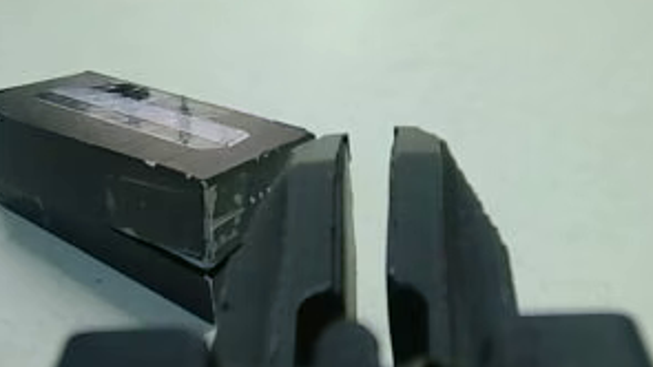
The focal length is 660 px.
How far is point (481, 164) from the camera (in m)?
0.279
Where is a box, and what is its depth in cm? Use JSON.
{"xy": [151, 177], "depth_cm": 19.1}
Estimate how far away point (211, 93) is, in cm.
31.0
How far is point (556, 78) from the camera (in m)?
0.340
